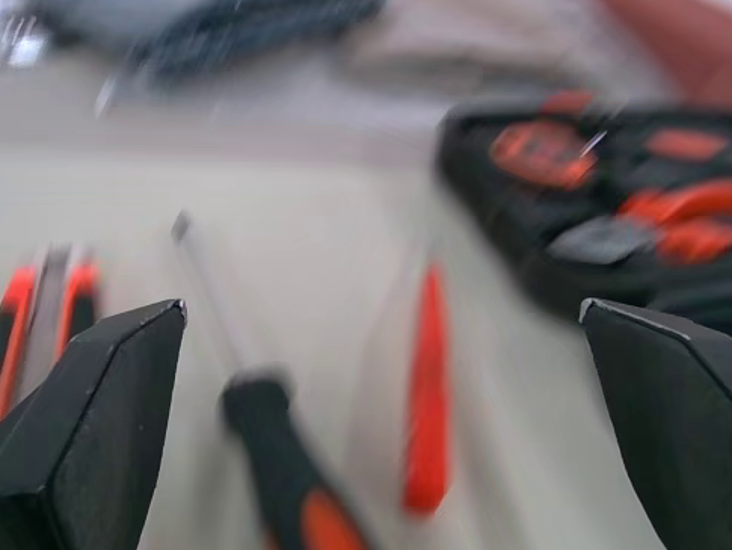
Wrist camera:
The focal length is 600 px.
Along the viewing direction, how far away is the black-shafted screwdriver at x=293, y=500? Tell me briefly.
6.0 inches from the camera.

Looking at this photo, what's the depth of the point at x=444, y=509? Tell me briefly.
Looks like 7.0 inches.

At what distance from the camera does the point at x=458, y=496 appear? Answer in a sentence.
It's about 7.1 inches away.

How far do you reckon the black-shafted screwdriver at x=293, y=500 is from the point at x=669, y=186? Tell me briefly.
Approximately 9.7 inches.

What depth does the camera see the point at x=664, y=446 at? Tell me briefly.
About 3.2 inches.

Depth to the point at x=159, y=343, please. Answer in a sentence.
It's about 3.5 inches away.

